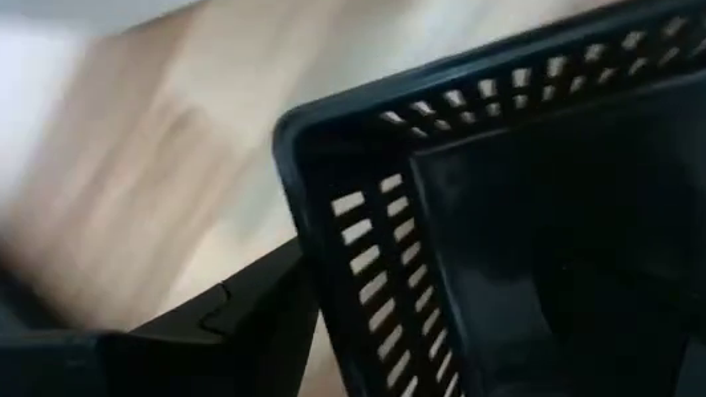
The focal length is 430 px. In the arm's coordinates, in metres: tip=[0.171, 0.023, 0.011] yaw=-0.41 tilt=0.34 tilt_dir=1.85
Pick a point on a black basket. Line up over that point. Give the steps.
Black basket: at (519, 239)
Spot straight below the gripper: (436, 228)
Error right in the picture ≈ 0.025 m
Error up in the picture ≈ -0.002 m
Picture right, in the arm's axes = (cos(yaw), sin(yaw)) = (cos(-0.41), sin(-0.41)) = (0.917, -0.399)
Picture up, in the arm's axes = (-sin(yaw), cos(yaw)) = (0.399, 0.917)
Move = error right × picture right + error up × picture up = 0.025 × (0.917, -0.399) + (-0.002) × (0.399, 0.917) = (0.022, -0.012) m
Target = tip + move = (0.171, 0.023) + (0.022, -0.012) = (0.193, 0.011) m
Length of the move = √(0.022² + (-0.012)²) = 0.025 m
Lined up before moving (within 0.02 m)? 0.025 ≥ 0.02, so no
